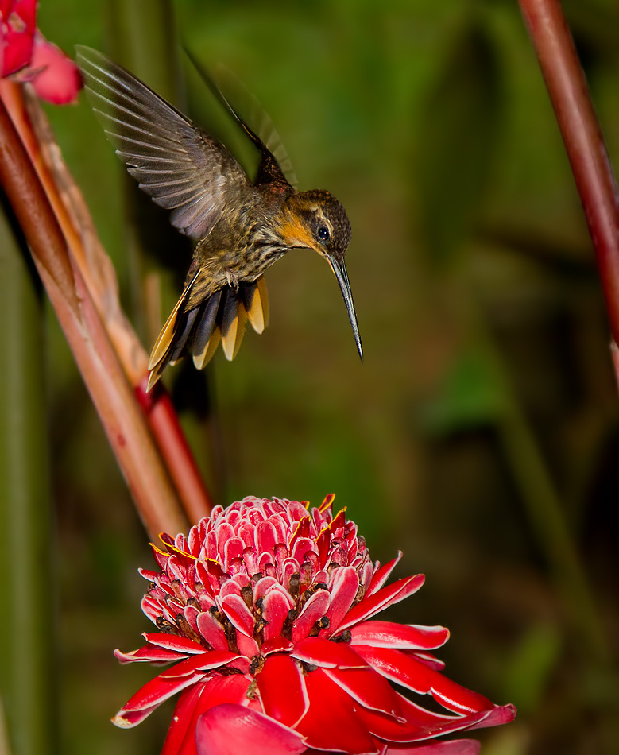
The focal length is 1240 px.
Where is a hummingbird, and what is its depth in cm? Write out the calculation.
Position in the image: (212, 214)
Opposite edges: (81, 45), (362, 358)
Size in pixels = √((362 - 81)² + (358 - 45)²) = 421 px
Actual size ≈ 13.0 cm
Distance = focal length · actual size / size in pixels = 1240 · 13.0 / 421 = 38.3 cm
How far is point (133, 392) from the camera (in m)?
0.36
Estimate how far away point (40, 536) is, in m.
0.37
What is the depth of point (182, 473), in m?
0.36
